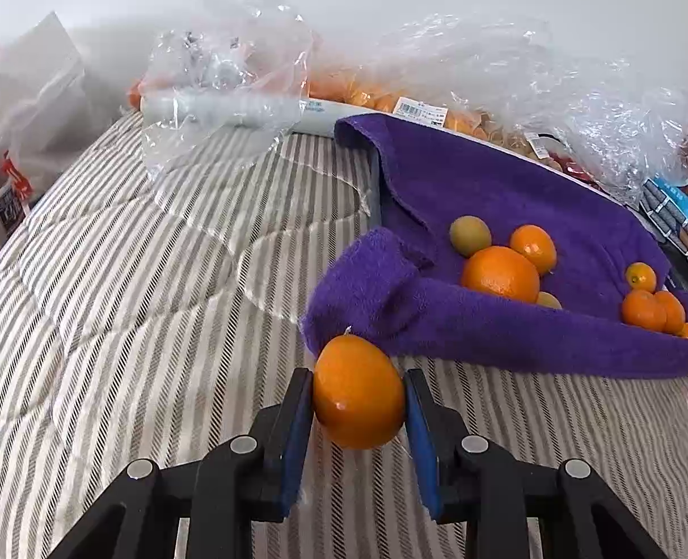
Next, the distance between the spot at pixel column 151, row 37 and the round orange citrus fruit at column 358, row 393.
51.1 cm

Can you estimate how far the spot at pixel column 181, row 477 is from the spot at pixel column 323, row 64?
43.7 cm

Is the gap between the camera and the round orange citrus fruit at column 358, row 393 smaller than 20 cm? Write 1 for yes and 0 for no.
1

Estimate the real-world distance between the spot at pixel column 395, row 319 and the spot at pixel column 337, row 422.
5.7 cm

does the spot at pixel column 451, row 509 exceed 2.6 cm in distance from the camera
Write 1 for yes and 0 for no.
1

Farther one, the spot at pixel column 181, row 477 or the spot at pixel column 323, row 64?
the spot at pixel column 323, row 64

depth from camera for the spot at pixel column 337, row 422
10.1 cm

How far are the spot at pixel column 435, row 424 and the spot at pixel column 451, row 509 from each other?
2.6 cm

